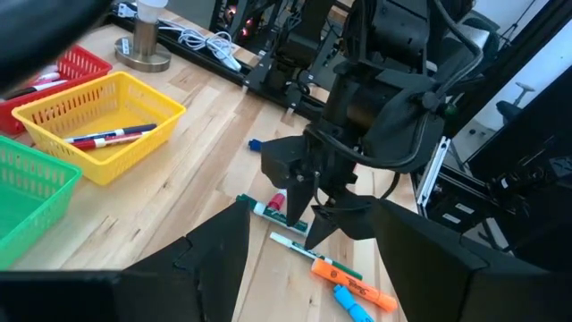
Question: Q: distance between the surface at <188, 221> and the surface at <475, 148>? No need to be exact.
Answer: 3.74 m.

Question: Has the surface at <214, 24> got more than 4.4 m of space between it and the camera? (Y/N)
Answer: N.

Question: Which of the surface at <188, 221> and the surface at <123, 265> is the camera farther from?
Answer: The surface at <188, 221>.

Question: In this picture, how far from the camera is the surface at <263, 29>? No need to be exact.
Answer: 2.65 m.

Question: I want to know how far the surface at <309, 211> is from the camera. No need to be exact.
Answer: 0.45 m.

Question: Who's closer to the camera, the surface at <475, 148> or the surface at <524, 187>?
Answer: The surface at <524, 187>.

